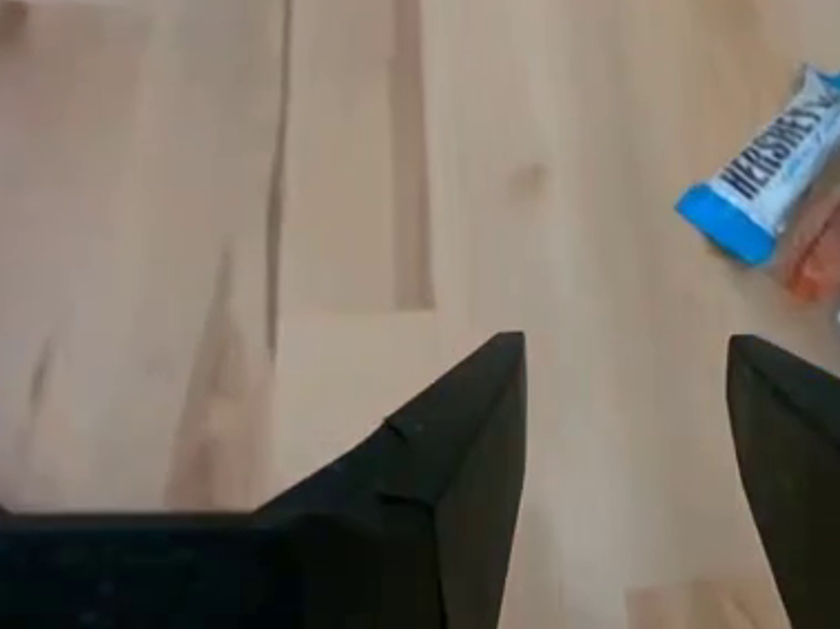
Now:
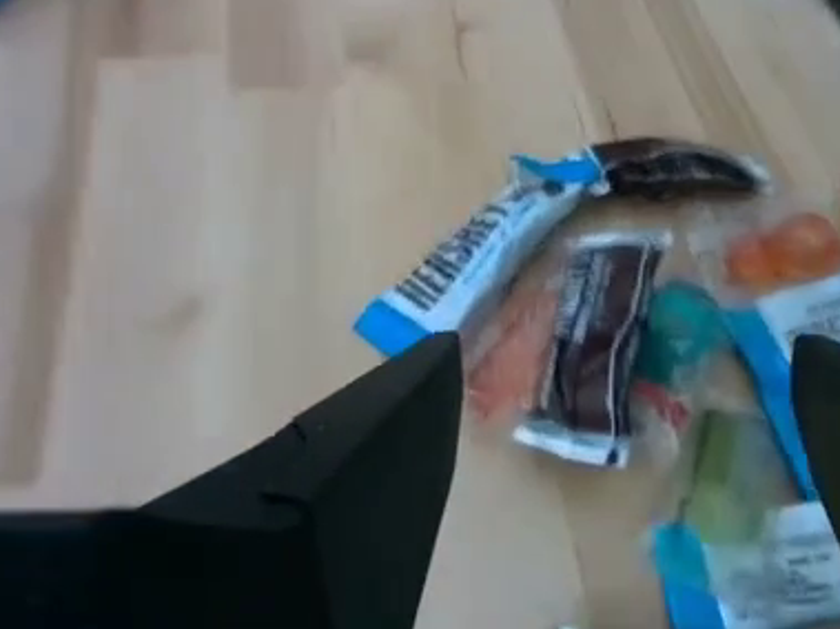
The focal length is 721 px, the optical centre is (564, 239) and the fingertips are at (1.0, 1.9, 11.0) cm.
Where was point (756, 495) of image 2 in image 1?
out of view
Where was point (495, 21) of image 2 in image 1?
out of view
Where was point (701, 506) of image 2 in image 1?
out of view
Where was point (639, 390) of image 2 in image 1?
out of view
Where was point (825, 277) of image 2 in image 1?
out of view
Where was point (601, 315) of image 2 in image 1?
out of view
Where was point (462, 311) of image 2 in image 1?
[781, 204]
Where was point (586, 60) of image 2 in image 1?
out of view
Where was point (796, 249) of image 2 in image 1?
out of view
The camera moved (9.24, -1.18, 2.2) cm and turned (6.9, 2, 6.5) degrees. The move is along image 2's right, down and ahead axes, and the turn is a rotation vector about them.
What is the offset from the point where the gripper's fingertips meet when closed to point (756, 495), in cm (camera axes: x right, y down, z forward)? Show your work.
Match in image 1: out of view, so can't triangulate
Depth by eye ~ 19.5 cm
Right of the camera = (x - centre x) * depth / focal length = (756 - 564) * 19.5 / 721 = 5.2 cm
Down from the camera = (y - centre y) * depth / focal length = (495 - 239) * 19.5 / 721 = 6.9 cm
From the fingertips = (right, down, depth) - fingertips = (5.2, 6.9, 19.5) - (1.0, 1.9, 11.0) = (4.2, 5.0, 8.5) cm
Between the fingers? no
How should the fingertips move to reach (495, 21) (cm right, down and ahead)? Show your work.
Match in image 1: out of view, so can't triangulate
Depth by eye ~ 30.6 cm
Right of the camera = (x - centre x) * depth / focal length = (495 - 564) * 30.6 / 721 = -2.9 cm
Down from the camera = (y - centre y) * depth / focal length = (21 - 239) * 30.6 / 721 = -9.3 cm
From the fingertips = (right, down, depth) - fingertips = (-2.9, -9.3, 30.6) - (1.0, 1.9, 11.0) = (-3.9, -11.2, 19.6) cm
Between the fingers? no
